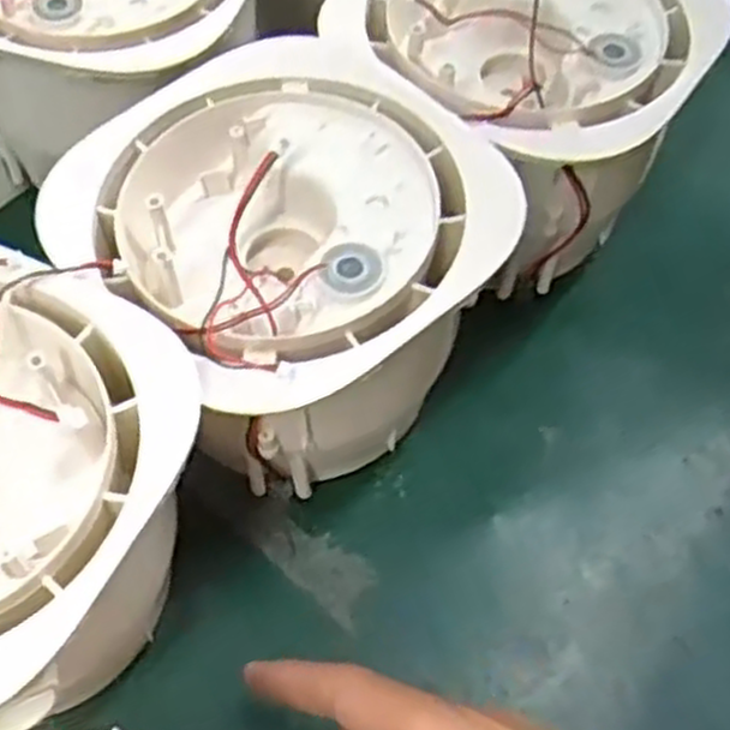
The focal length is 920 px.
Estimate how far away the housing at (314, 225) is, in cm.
34.6
